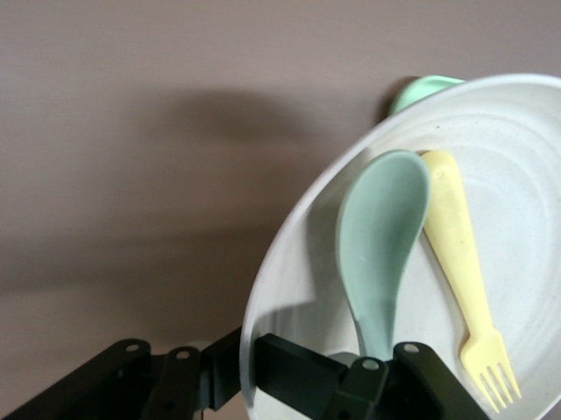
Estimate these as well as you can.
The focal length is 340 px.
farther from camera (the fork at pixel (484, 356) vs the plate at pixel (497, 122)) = fork
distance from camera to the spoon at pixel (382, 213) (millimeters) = 131
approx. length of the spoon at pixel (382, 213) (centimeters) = 6.8
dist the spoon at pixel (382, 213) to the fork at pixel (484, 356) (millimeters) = 115
